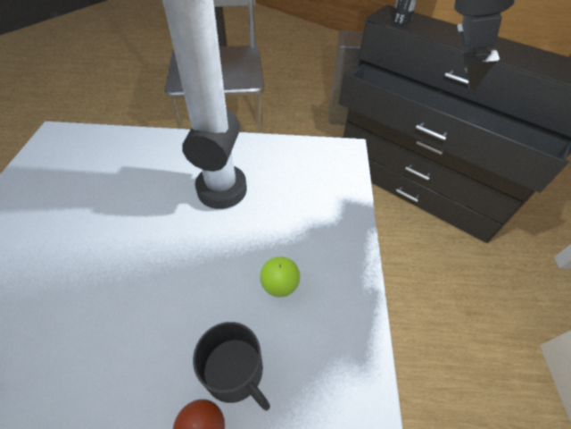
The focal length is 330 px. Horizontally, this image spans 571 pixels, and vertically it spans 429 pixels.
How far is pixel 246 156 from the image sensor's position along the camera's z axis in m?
0.797

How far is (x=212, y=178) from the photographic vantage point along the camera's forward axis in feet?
2.137

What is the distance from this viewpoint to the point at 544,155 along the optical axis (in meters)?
1.017

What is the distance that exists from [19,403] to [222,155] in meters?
0.475

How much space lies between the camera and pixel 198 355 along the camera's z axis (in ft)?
1.496

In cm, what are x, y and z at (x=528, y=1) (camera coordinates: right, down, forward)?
(104.1, -91.1, 140.3)

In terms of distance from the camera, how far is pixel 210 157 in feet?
1.930

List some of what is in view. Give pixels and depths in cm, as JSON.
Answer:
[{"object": "mug", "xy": [230, 364], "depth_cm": 50.3}]

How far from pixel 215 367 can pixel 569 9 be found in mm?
1968

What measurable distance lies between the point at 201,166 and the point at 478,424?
3.949ft

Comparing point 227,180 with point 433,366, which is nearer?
point 227,180

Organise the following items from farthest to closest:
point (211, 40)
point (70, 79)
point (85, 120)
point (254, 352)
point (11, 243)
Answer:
1. point (70, 79)
2. point (85, 120)
3. point (11, 243)
4. point (254, 352)
5. point (211, 40)

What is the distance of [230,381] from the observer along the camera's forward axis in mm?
489

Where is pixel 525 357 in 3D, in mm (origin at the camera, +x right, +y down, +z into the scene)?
(888, 526, 1210)

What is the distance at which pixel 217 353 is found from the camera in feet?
1.681

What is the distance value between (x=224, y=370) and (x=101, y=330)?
0.217 m

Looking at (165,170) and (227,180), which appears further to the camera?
(165,170)

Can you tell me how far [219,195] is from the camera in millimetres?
673
